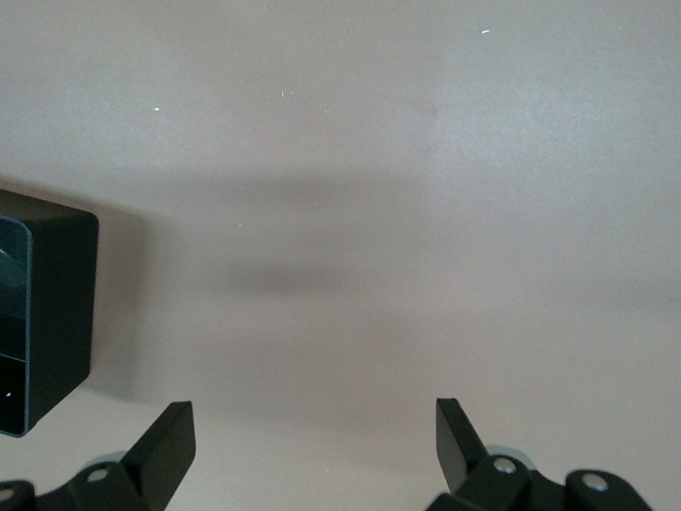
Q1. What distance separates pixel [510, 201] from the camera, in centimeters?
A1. 40.1 centimeters

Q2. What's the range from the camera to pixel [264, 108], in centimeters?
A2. 41.1 centimeters

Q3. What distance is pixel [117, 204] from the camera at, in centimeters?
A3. 45.7 centimeters

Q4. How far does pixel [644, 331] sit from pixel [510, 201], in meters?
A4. 0.192 meters

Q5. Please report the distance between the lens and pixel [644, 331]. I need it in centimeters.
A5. 41.3 centimeters

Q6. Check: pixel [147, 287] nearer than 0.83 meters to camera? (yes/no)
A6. yes

